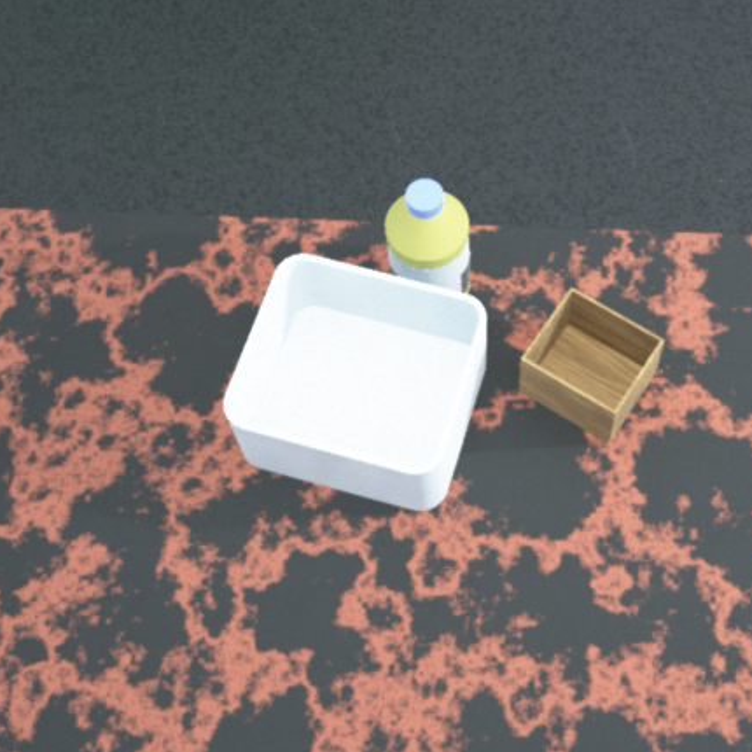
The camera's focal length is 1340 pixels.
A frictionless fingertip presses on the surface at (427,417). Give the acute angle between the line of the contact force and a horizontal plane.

approx. 90 deg

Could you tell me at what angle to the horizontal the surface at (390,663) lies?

approx. 0 deg

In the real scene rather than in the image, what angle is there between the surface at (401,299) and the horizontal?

approx. 90 deg

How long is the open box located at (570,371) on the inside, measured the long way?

approx. 86 millimetres

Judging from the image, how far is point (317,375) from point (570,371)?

approx. 221 millimetres

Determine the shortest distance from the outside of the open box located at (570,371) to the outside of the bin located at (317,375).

approx. 34 millimetres

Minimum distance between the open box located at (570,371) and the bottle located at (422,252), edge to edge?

approx. 88 millimetres

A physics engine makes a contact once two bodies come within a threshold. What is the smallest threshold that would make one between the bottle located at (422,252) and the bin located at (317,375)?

approx. 11 millimetres

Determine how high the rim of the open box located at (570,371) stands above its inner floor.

approx. 63 millimetres

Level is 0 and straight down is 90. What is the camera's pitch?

approx. 65 deg

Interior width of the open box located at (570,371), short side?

approx. 76 millimetres

